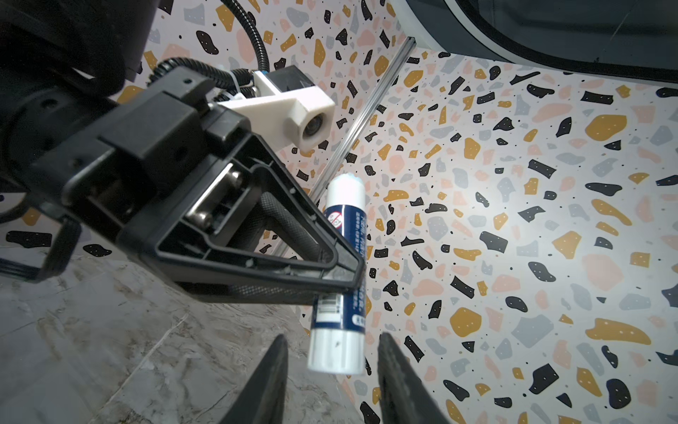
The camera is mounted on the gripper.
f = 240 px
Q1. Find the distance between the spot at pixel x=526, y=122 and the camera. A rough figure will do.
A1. Maybe 61 centimeters.

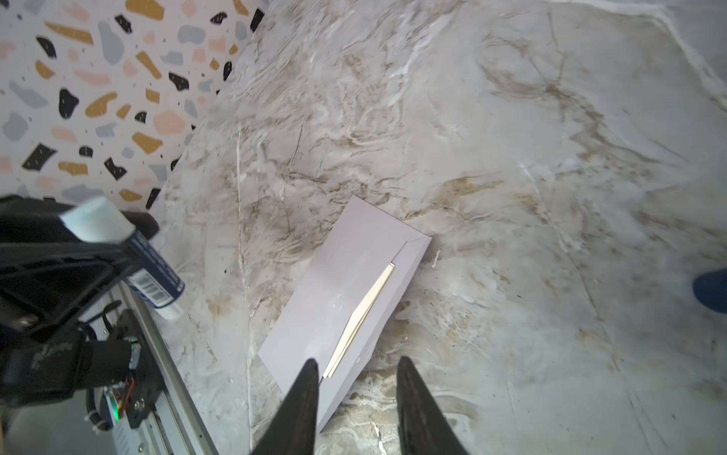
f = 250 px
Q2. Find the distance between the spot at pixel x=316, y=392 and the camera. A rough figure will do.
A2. Maybe 9 centimeters.

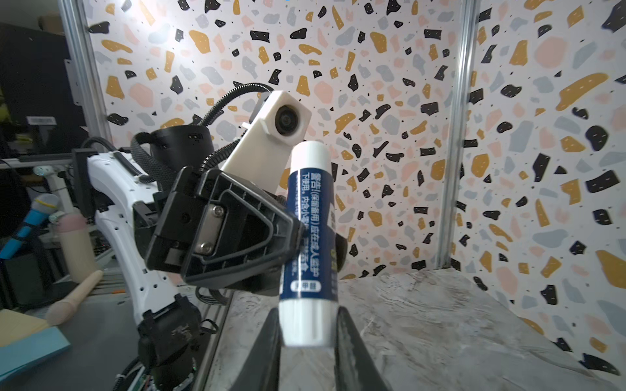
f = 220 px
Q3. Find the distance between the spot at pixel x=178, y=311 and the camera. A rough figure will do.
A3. Maybe 37 centimeters.

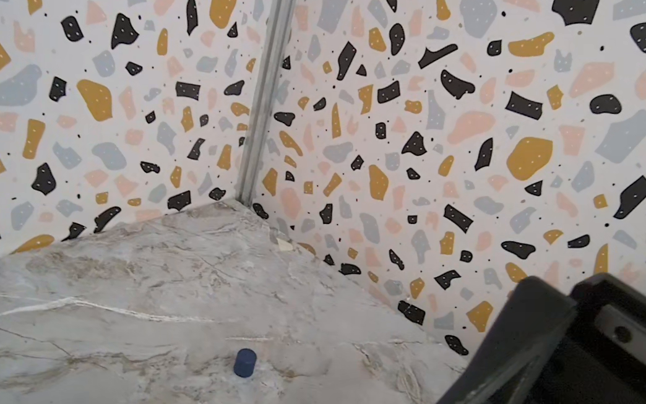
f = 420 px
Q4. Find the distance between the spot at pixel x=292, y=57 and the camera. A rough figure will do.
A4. Maybe 85 centimeters.

